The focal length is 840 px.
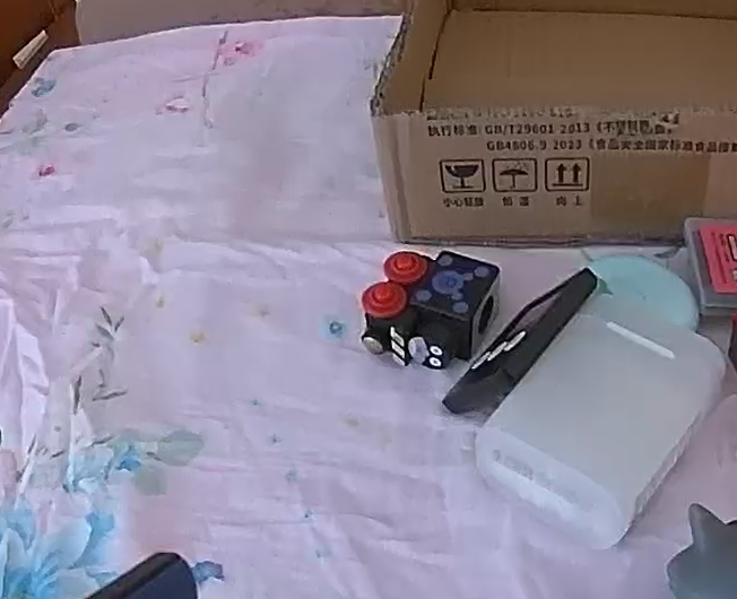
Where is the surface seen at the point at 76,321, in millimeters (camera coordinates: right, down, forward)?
(-148, 9, 408)

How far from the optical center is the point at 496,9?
569mm

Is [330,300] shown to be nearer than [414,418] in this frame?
No

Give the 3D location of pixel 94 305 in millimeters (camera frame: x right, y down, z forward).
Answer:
(-140, 2, 413)

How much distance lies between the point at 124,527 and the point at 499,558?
15.0 cm

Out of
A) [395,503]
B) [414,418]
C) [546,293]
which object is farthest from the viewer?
[546,293]

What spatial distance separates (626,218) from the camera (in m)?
0.387

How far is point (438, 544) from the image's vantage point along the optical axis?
0.991ft

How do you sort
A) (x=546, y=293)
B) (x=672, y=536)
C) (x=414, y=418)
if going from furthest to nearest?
(x=546, y=293)
(x=414, y=418)
(x=672, y=536)

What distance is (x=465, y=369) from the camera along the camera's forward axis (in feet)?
1.181

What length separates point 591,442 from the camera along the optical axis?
28.5 cm

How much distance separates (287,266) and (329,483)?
0.129 m

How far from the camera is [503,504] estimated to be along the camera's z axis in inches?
12.16

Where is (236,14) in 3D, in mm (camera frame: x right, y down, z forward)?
(-110, -230, 650)

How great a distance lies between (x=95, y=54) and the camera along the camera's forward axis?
2.054 feet

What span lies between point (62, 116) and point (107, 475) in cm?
32.0

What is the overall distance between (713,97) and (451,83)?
159mm

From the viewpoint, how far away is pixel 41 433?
0.363 meters

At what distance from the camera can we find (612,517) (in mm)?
276

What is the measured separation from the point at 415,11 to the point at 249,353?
21.9cm

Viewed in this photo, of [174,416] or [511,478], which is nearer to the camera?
[511,478]

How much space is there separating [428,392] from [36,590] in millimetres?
183
